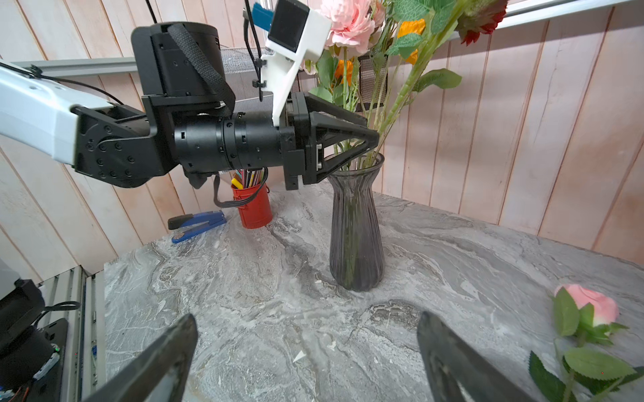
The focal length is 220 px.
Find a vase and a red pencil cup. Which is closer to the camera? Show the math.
Vase: pixel (356, 258), depth ~ 38.2 cm
Red pencil cup: pixel (256, 214), depth ~ 63.1 cm
Comparison: 38.2 < 63.1
Closer: vase
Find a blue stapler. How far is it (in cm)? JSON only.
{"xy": [211, 219], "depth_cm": 67.7}
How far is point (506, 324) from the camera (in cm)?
31.9
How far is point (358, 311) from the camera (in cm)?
36.9
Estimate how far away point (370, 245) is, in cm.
37.5
